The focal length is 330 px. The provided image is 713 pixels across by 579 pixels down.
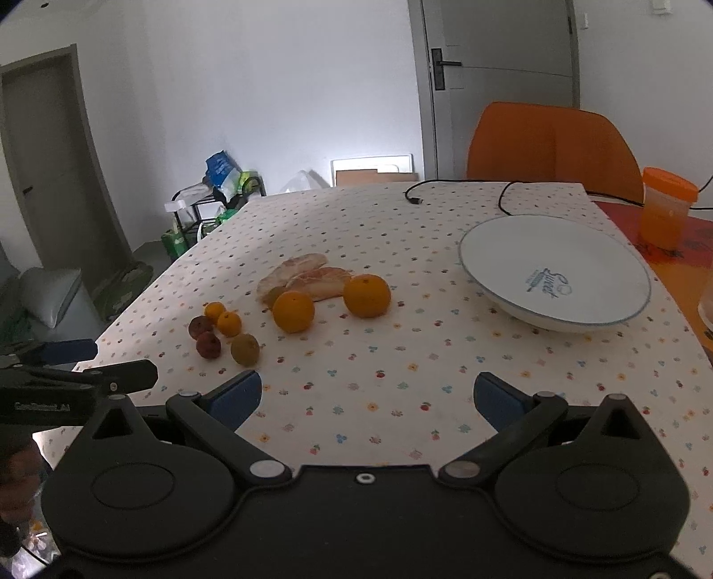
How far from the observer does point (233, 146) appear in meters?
1.855

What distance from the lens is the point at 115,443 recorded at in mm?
52

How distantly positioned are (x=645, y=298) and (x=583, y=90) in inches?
65.98

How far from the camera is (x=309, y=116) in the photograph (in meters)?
1.677

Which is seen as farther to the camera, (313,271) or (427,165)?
(427,165)

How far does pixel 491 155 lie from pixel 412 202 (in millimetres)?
319

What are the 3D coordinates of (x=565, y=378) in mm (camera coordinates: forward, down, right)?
(220, 66, 155)

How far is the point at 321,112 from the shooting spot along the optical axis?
165.3cm

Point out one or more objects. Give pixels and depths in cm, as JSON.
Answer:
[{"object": "fruits", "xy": [293, 311], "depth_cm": 29.2}, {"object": "bowl", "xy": [556, 303], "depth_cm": 28.6}]

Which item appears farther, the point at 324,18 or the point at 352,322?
the point at 324,18

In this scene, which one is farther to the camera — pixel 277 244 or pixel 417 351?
pixel 277 244

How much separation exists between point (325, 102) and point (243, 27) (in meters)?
0.735

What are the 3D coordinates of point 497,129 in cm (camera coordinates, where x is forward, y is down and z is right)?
(68.7, -39.5, 31.4)

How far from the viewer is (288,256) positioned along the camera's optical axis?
432 millimetres

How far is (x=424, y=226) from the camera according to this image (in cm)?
45.7

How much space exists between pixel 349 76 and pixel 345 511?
189.3 centimetres

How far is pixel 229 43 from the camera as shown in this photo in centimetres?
144.3

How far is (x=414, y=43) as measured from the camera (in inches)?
52.06
